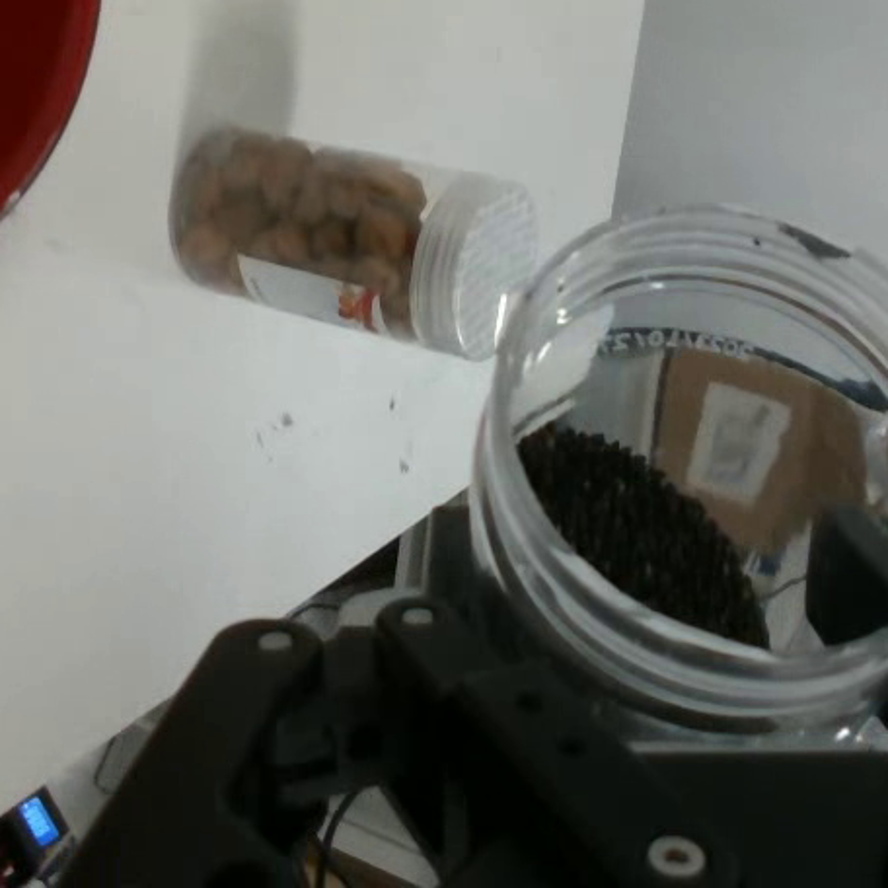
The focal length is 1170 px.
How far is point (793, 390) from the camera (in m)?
0.190
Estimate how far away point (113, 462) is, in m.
0.436
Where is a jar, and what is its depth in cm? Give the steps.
Pixel: (388, 246)
Endpoints: (329, 322), (372, 154)
Apparent span = sqrt((372 - 329)^2 + (322 - 154)^2) = 173 px
True span: about 6.1 cm
Distance from the camera = focal length * true span / apparent span = 1170 * 6.1 / 173 = 41.3 cm
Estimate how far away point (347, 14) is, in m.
0.497
